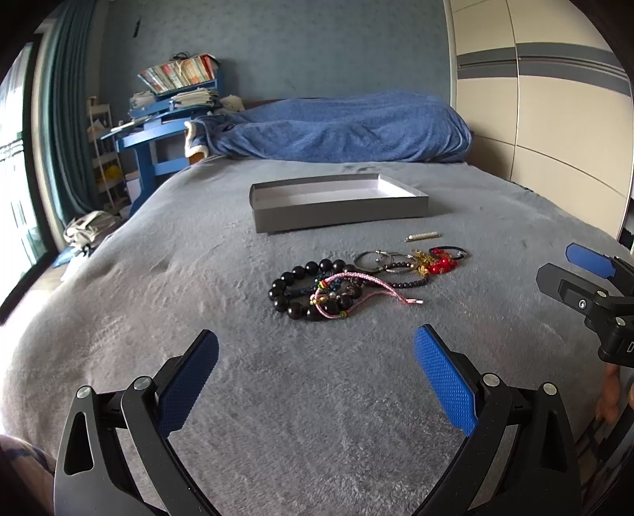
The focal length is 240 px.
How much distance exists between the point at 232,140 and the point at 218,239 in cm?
85.1

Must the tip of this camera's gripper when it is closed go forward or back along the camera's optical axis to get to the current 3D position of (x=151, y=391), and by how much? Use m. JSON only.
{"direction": "back", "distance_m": 0.072}

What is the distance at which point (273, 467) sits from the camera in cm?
9.5

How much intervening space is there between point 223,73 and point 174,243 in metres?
1.80

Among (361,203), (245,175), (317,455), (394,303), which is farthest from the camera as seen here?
(245,175)

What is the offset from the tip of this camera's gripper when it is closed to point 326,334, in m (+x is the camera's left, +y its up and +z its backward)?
(-0.007, -0.022, -0.057)

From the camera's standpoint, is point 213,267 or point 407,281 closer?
point 407,281

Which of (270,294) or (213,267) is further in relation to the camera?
(213,267)

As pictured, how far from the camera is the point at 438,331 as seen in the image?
178 millimetres

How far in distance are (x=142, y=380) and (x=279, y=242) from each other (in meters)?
0.27

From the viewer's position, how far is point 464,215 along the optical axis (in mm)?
412

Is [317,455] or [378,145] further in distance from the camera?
[378,145]

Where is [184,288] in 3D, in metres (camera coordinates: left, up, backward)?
(0.146, -0.029, -0.238)

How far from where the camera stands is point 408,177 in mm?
681

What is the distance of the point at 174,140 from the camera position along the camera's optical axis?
1574 mm

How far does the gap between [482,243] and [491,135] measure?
167.5cm

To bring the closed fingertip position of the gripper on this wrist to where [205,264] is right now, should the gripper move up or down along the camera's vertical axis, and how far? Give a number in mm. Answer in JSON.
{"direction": "up", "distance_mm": 32}

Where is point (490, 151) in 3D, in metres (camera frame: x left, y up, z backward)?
(-1.277, 0.818, -1.326)

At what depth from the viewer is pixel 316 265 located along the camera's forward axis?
25.7 cm

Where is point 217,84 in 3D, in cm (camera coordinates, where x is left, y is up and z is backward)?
(71.0, 125.9, -128.5)

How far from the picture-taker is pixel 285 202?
1.531 ft

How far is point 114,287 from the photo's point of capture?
0.744ft

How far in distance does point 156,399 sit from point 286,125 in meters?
1.19

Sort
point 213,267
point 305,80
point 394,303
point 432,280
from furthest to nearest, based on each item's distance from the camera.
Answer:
point 305,80 → point 213,267 → point 432,280 → point 394,303

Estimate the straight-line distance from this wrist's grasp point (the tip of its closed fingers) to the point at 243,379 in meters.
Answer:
0.07

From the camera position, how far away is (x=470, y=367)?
0.07 meters

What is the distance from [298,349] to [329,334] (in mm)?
28
